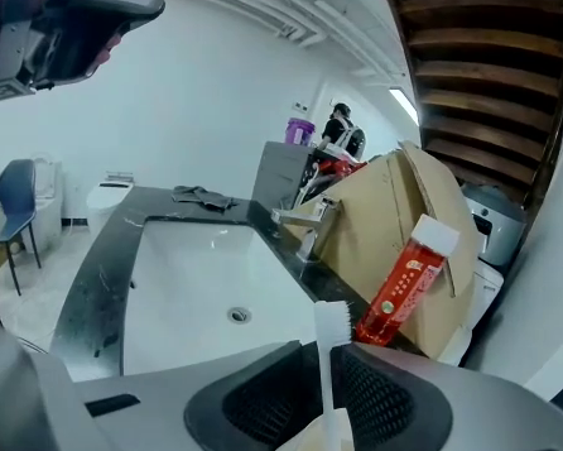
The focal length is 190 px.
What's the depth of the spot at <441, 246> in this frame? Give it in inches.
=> about 6.9 inches
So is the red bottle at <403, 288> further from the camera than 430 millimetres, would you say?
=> no
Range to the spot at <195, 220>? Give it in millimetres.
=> about 511 millimetres
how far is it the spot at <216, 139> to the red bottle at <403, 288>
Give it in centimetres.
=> about 239.5 centimetres
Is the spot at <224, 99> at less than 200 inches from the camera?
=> yes
